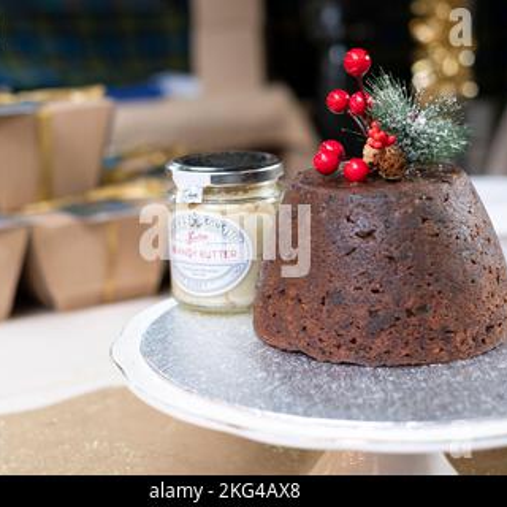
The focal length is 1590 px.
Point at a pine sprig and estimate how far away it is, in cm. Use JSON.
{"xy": [419, 121], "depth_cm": 87.9}
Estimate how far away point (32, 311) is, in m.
1.339
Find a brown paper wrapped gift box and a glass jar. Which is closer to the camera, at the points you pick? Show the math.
Brown paper wrapped gift box: pixel (37, 151), depth ~ 130.3 cm
Glass jar: pixel (222, 227), depth ~ 91.4 cm
Depths: 91.4 < 130.3
Answer: glass jar
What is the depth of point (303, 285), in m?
0.861
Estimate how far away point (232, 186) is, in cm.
93.5
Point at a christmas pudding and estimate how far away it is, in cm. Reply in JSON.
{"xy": [390, 246], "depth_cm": 84.2}
